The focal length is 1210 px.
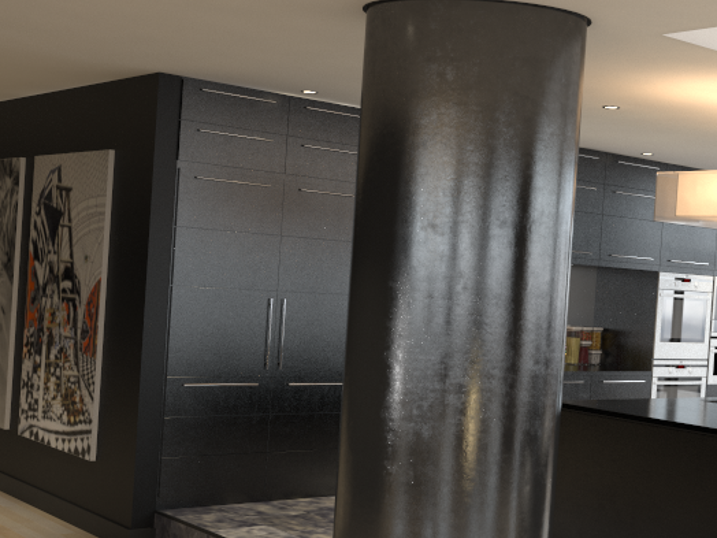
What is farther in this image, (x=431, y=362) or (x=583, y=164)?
(x=583, y=164)

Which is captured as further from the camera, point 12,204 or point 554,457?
point 12,204

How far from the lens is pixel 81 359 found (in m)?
7.62

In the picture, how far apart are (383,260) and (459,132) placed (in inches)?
22.6

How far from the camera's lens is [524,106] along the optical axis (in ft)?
15.1

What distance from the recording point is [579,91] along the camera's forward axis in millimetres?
4740

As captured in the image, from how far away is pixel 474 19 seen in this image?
4590 mm

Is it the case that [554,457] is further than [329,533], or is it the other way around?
[329,533]

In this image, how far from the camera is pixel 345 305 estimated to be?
7.82 meters

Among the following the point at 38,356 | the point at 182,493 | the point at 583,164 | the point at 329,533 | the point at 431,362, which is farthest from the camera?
the point at 583,164

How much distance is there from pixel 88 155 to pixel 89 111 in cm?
30

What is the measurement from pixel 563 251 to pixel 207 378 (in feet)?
10.3

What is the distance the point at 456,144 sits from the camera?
15.1ft

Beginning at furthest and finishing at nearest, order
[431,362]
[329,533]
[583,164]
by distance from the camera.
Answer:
[583,164] → [329,533] → [431,362]

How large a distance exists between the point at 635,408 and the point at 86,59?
11.6 feet

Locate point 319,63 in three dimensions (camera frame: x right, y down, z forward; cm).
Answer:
(-20, -106, 634)

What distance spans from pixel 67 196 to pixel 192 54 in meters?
1.93

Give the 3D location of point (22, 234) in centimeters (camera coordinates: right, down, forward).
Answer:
(-229, -23, 859)

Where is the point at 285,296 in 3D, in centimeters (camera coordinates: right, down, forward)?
(-45, 17, 756)

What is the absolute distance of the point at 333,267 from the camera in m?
7.76

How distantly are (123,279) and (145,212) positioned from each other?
46cm

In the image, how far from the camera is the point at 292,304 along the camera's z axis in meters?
7.59

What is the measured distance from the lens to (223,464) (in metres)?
7.35
